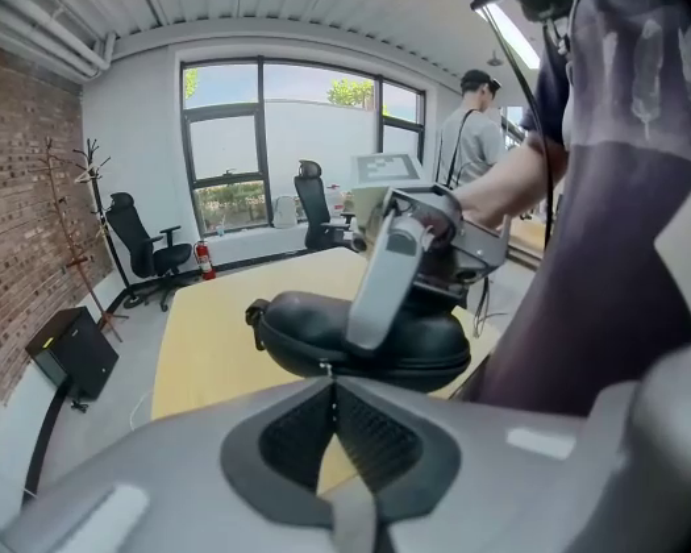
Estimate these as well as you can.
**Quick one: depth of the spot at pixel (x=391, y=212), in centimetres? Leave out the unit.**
14.6

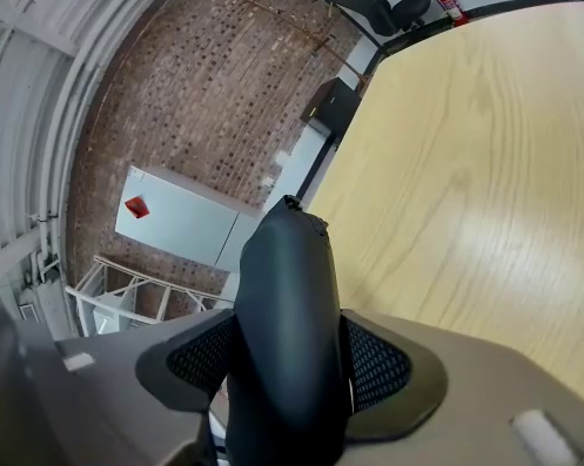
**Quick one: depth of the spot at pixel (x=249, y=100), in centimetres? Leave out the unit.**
145.4

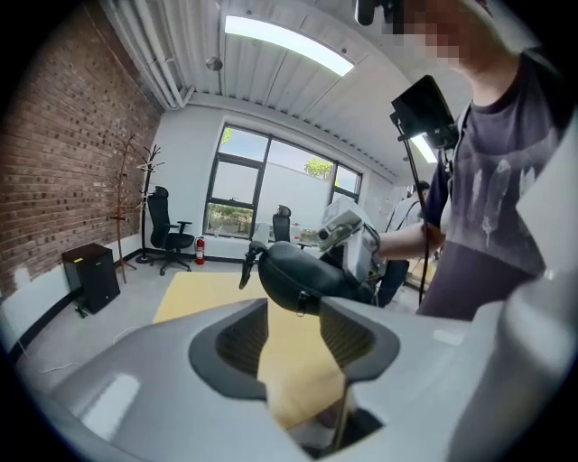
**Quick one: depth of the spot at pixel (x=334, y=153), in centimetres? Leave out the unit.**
265.8

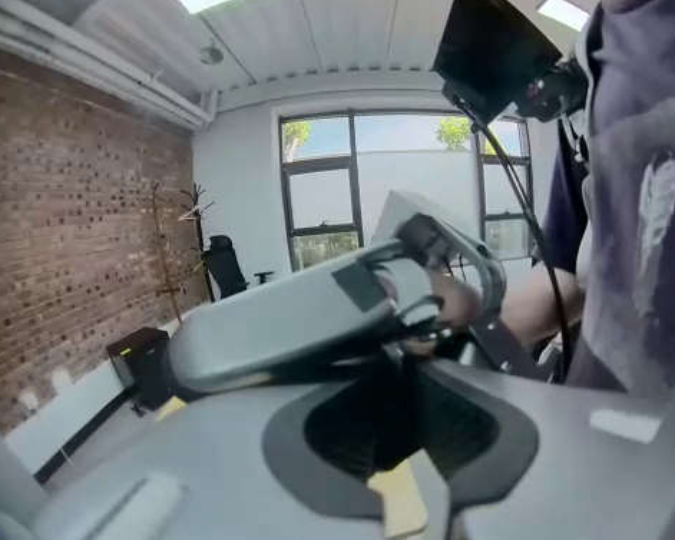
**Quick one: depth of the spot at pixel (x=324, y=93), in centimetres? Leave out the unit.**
204.9

